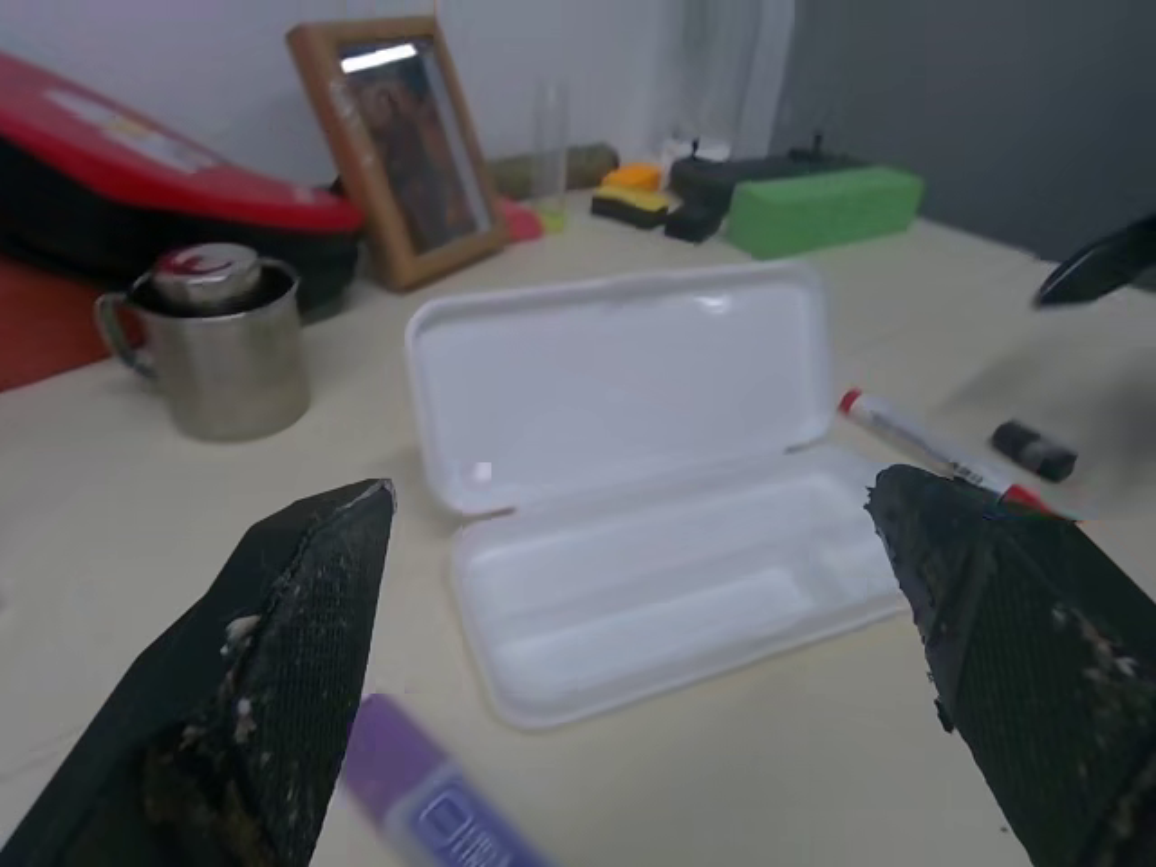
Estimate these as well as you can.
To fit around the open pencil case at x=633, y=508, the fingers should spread 18 cm.
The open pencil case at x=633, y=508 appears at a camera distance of 33 cm.
